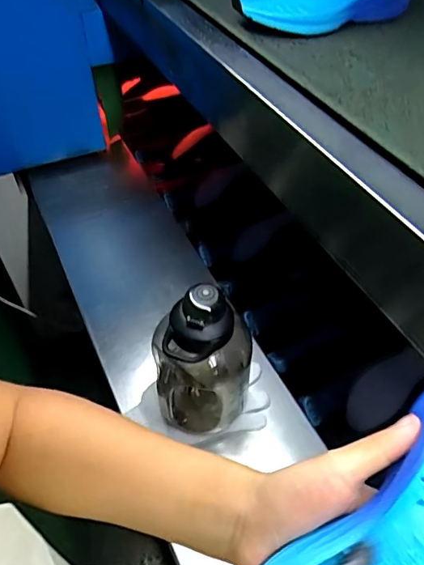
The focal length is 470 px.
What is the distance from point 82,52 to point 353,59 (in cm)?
50.4

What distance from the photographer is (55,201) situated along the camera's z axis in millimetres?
1005

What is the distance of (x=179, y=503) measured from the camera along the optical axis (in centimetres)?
27.5

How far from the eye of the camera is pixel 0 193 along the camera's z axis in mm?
1071

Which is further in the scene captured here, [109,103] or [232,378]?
[109,103]

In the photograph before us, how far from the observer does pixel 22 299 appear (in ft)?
4.172

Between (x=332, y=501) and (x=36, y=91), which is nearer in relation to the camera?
(x=332, y=501)

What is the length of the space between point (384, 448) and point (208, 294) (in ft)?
1.068

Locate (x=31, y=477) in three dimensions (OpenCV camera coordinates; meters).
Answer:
(-0.118, 0.128, 0.319)

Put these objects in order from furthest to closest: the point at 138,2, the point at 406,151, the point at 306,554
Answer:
the point at 138,2 → the point at 406,151 → the point at 306,554

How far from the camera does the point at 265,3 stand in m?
0.628

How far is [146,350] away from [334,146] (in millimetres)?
465

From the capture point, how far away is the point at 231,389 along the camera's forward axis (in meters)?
0.586

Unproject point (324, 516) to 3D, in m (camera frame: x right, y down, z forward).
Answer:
(0.060, 0.124, 0.255)

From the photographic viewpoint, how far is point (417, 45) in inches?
23.54

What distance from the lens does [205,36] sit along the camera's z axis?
59.8 cm

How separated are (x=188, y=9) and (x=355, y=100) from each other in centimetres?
29.9

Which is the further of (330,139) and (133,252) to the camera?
(133,252)

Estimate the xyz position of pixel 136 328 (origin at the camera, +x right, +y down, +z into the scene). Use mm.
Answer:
(-126, 76, 798)

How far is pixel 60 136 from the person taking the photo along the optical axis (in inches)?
40.27

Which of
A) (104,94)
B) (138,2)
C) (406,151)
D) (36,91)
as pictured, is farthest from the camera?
(104,94)

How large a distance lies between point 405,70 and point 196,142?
0.750 m

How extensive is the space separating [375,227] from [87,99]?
2.194 ft
